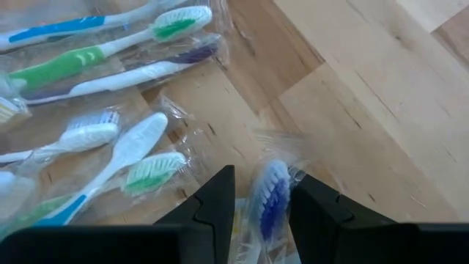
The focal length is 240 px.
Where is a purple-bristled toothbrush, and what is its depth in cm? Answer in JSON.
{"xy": [166, 67], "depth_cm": 12.1}
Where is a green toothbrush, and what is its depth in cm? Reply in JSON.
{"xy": [181, 21], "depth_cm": 11.8}
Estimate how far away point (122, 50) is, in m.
0.130
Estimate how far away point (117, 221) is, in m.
0.118
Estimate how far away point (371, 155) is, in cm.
10.5
